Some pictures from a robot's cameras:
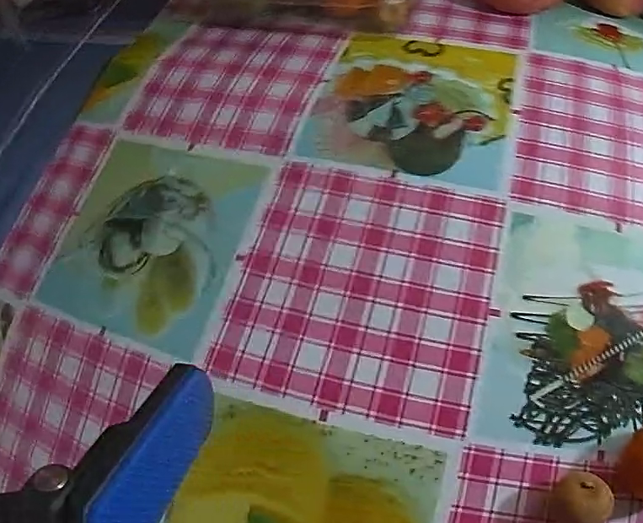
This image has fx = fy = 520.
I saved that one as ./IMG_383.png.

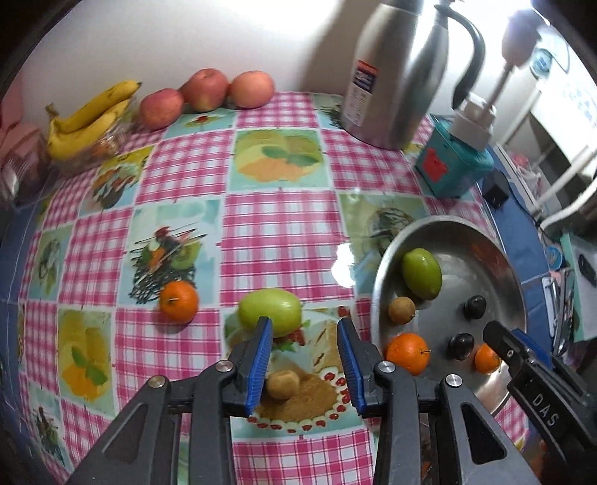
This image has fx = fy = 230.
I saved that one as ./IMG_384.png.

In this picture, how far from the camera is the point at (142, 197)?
Approximately 8.9 inches
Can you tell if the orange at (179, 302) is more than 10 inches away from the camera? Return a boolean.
False
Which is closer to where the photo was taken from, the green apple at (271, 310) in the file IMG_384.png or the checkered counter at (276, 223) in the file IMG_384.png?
The green apple
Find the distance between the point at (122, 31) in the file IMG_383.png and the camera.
Approximately 14.8 inches
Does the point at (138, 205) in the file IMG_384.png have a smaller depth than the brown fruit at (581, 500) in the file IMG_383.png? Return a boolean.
False
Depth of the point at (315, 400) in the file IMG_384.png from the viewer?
Approximately 6.7 inches
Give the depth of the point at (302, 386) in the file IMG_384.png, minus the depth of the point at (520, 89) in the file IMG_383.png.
-4.4 inches
